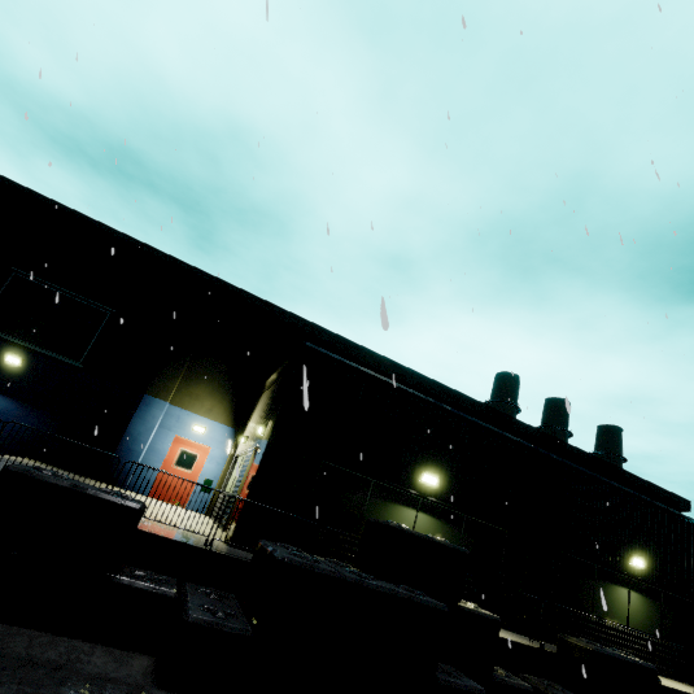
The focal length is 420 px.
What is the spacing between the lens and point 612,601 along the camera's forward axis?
40.9 ft

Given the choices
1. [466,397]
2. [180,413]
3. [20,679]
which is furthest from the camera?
[466,397]

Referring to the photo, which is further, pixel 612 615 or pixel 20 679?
pixel 612 615

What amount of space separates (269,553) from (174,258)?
1457cm

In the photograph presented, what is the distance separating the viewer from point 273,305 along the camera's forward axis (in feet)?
61.9

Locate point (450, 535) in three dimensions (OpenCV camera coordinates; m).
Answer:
(2.82, 5.22, 11.09)

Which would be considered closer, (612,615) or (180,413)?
(612,615)

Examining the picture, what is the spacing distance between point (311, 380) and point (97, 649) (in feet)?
21.4

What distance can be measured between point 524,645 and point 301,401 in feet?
24.6

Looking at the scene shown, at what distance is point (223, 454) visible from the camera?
16876mm

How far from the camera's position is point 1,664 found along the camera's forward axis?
170 inches

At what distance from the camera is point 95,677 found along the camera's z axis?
4.67 m

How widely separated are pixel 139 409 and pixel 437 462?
11605 mm

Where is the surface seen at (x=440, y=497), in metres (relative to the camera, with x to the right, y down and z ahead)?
(2.54, 4.20, 11.16)

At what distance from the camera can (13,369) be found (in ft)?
50.2

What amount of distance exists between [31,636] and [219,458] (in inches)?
461

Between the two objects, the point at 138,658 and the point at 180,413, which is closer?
the point at 138,658

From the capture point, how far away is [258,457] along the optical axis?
32.5ft

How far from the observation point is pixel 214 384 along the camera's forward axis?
17.6m

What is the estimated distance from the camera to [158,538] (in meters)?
7.03

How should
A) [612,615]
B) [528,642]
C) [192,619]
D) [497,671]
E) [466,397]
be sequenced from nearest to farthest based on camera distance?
[192,619] < [497,671] < [528,642] < [612,615] < [466,397]

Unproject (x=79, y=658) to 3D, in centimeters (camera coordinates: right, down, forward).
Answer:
(-337, 395, 500)

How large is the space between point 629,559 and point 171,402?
17.2 meters
